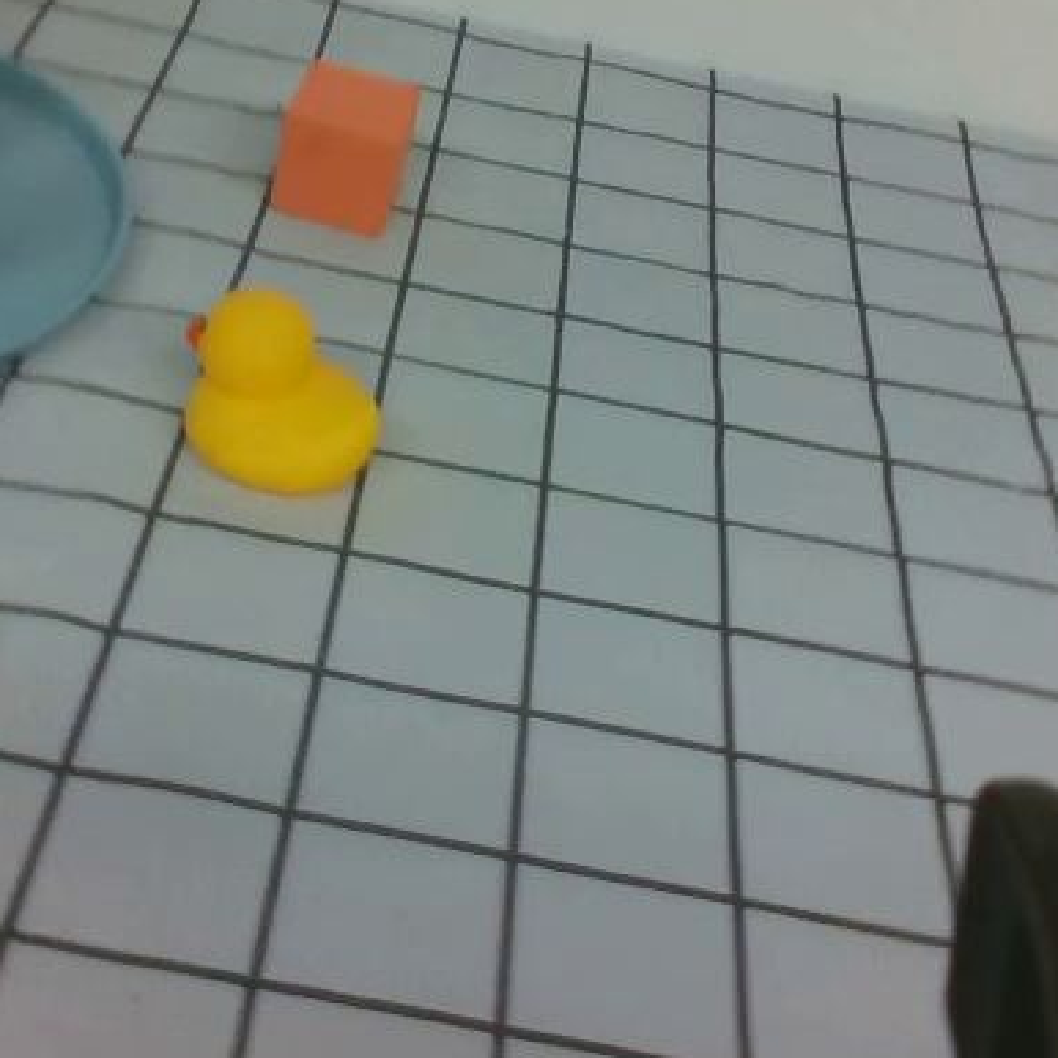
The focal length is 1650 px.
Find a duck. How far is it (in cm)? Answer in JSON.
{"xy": [280, 420], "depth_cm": 41.4}
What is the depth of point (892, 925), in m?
0.355
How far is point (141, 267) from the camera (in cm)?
48.2
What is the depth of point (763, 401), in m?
0.481
